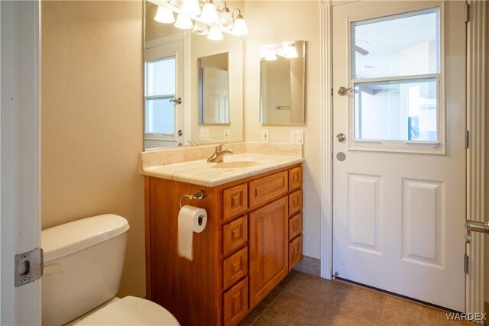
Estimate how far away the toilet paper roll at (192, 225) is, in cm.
141.3
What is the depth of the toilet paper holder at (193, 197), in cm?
146.7
